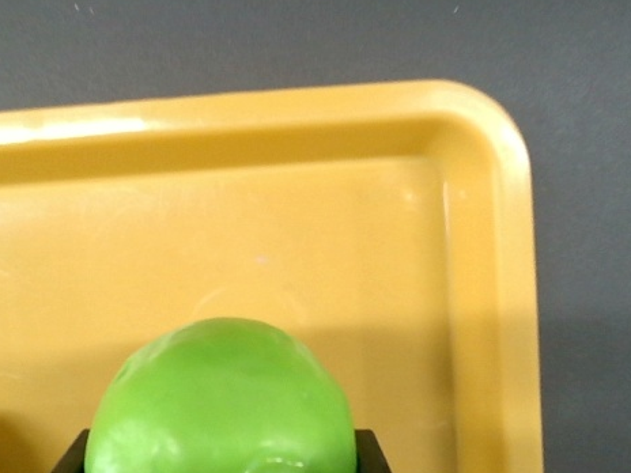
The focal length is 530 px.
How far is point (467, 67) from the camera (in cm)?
22.8
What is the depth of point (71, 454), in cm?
13.9
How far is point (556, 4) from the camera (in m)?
0.227
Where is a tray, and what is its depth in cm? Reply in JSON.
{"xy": [0, 253], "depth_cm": 23.0}
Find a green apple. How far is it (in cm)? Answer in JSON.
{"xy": [222, 454], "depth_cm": 11.4}
